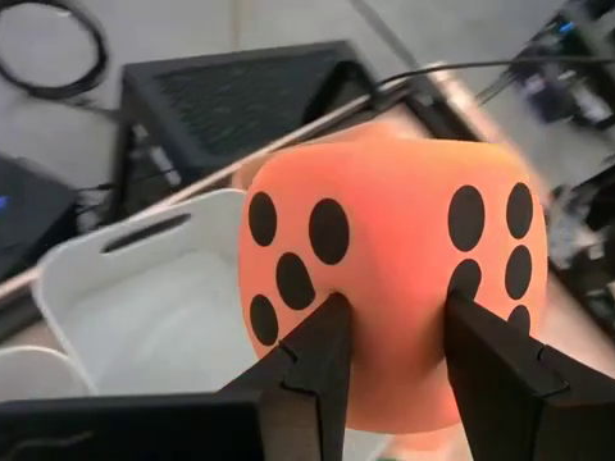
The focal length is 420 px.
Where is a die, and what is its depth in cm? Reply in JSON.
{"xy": [393, 223], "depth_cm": 9.3}
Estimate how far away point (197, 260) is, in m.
0.325
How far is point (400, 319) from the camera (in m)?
0.094
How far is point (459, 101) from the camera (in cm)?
66.2
